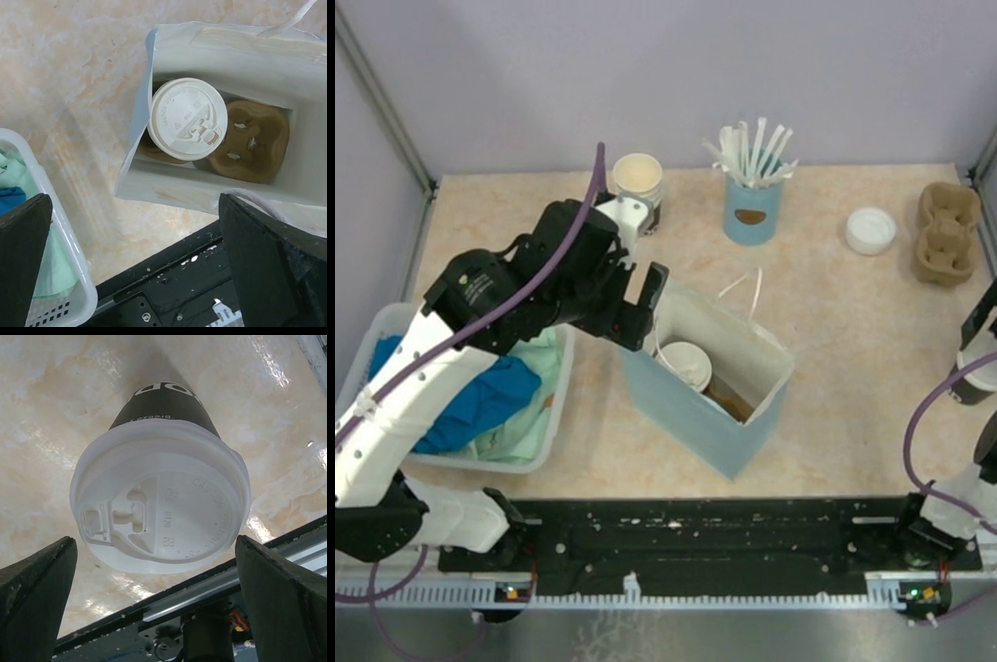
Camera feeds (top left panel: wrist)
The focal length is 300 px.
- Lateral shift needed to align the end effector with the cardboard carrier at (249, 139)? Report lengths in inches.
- That's 6.8 in to the right.
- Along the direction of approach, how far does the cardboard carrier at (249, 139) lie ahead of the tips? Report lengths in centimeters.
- 23.0 cm more.
